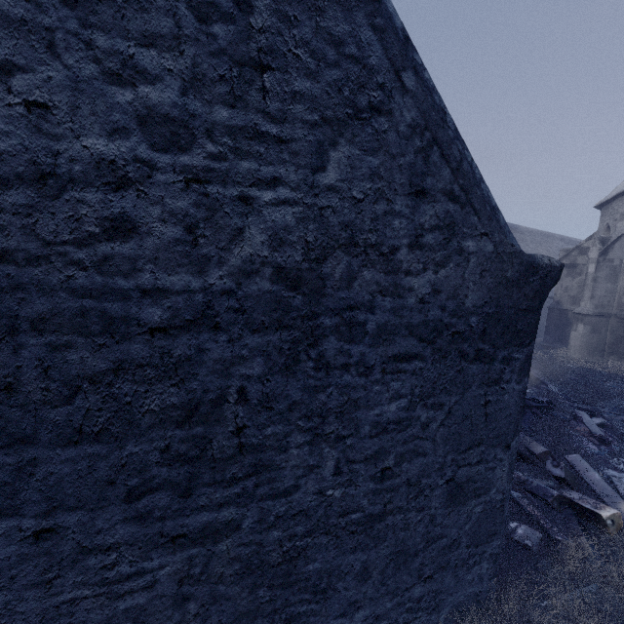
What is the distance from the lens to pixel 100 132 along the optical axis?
1322 mm

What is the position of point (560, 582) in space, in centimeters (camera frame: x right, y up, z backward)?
(235, -257, -296)

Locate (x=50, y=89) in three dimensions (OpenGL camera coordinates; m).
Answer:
(-1.04, 0.89, -1.25)

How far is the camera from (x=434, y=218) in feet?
6.59

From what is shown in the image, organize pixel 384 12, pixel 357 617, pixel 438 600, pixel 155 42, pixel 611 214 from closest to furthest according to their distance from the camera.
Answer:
pixel 155 42
pixel 384 12
pixel 357 617
pixel 438 600
pixel 611 214

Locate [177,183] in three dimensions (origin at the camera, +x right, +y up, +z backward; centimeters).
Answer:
(-63, 60, -146)

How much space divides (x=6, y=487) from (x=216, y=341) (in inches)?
43.0

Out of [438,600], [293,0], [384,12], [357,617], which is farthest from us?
[438,600]

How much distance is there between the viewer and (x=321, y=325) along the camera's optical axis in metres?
1.83

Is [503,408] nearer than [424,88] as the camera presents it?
No

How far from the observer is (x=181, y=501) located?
1681 millimetres

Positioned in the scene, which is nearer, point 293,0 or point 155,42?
point 155,42

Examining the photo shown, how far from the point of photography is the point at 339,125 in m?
1.70

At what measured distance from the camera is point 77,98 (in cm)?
128

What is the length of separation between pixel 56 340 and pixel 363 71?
2.04 metres

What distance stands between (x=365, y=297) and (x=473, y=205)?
1.02m

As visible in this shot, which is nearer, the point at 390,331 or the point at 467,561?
the point at 390,331

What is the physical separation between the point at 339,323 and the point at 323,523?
1318mm

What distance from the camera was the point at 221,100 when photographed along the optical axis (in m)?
1.47

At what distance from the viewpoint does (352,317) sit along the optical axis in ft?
6.23

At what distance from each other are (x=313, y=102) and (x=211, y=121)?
1.79 feet

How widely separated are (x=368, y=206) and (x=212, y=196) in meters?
0.87

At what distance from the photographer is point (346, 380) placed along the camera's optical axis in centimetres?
195
